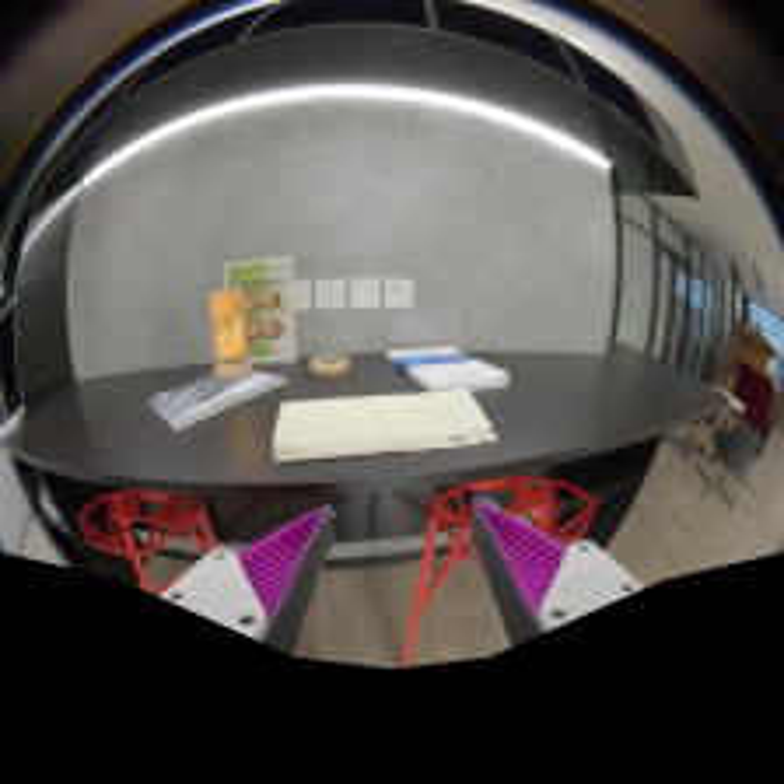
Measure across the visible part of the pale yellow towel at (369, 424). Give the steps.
Actual size ≈ 34.6 cm
Edge pixels: (276, 433), (481, 414)
Apparent size = √((481 − 276)² + (433 − 414)²) = 206 px
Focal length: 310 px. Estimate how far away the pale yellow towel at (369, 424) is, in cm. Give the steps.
Distance from the camera = focal length × actual size ÷ apparent size = 310 × 34.6 ÷ 206 = 52.1 cm
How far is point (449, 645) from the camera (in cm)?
88.7
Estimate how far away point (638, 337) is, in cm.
341.0
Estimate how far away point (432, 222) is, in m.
0.838
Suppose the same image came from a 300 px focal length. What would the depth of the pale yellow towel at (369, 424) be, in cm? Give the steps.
Distance from the camera = focal length × actual size ÷ apparent size = 300 × 34.6 ÷ 206 = 50.4 cm
